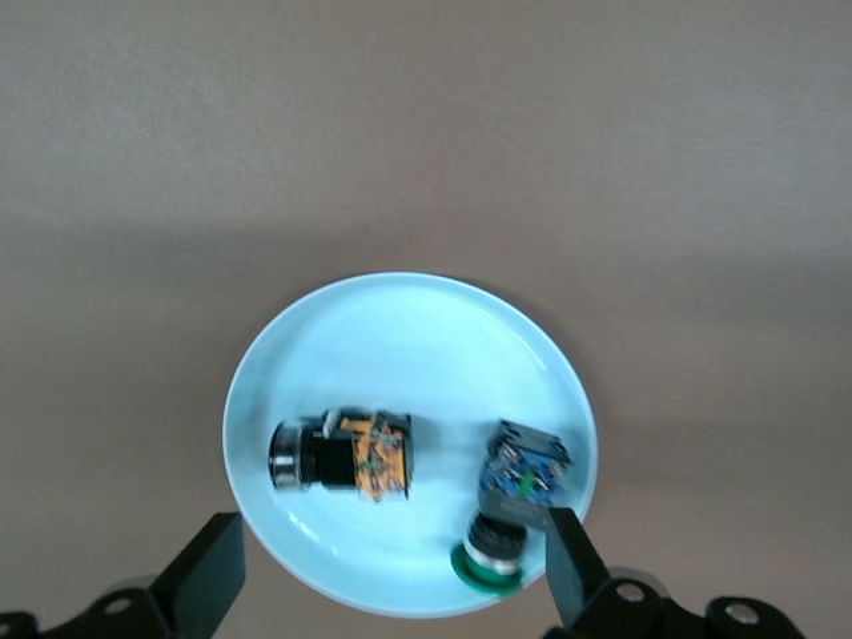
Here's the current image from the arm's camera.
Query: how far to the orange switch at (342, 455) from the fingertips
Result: Around 8.6 cm to the orange switch at (342, 455).
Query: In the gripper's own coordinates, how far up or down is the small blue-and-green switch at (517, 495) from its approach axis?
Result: The up/down offset of the small blue-and-green switch at (517, 495) from the tool axis, in gripper coordinates, is 2.4 cm down.
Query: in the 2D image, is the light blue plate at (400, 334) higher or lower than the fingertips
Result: In the 2D image, the light blue plate at (400, 334) appears higher than the fingertips.
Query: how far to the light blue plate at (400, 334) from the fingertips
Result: Around 10.9 cm to the light blue plate at (400, 334).
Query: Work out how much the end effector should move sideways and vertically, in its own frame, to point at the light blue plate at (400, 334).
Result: The alignment correction needed for the light blue plate at (400, 334) in the gripper's own frame is 0.5 cm left and 4.9 cm up.
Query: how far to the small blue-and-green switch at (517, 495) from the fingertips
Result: Around 9.3 cm to the small blue-and-green switch at (517, 495).
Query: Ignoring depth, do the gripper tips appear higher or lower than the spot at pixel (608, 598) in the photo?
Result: The gripper tips are higher in the photo.
